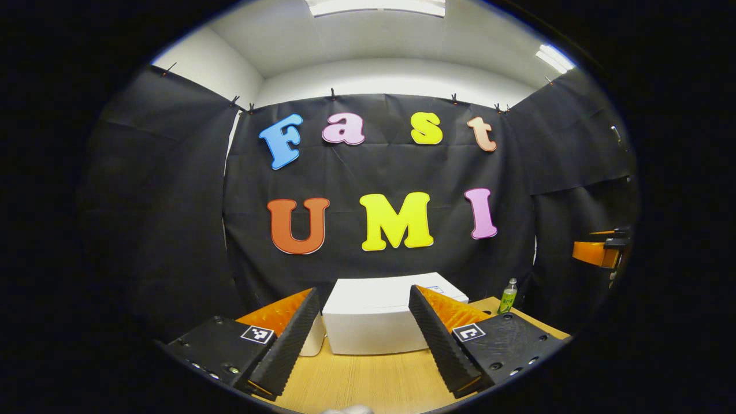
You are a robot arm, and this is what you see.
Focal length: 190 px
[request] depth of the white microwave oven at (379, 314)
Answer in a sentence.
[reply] The white microwave oven at (379, 314) has a depth from the camera of 0.41 m.
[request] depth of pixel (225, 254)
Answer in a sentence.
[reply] Pixel (225, 254) has a depth from the camera of 0.70 m.
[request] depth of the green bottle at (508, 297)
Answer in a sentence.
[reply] The green bottle at (508, 297) has a depth from the camera of 0.49 m.
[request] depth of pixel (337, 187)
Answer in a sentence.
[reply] Pixel (337, 187) has a depth from the camera of 0.89 m.
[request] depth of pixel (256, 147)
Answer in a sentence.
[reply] Pixel (256, 147) has a depth from the camera of 0.86 m.
